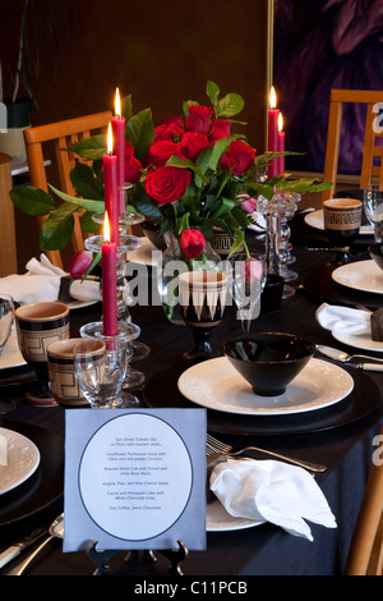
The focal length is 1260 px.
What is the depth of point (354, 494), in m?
1.868
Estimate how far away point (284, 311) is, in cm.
244.6
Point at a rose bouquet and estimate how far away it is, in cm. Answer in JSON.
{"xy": [171, 177], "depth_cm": 217.8}
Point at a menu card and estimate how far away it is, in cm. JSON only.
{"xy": [134, 478], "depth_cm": 153.0}
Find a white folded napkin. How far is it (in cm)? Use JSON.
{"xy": [271, 494], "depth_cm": 165.5}
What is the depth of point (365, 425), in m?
1.905
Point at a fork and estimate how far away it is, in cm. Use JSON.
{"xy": [230, 452], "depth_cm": 180.7}
